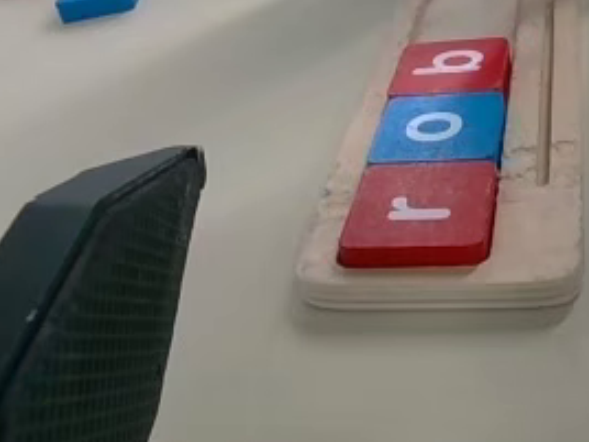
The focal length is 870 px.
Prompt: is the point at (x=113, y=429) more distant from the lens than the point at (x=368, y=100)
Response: No

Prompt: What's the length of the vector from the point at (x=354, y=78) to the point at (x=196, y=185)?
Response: 17.1 centimeters

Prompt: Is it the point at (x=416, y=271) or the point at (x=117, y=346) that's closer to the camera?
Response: The point at (x=117, y=346)

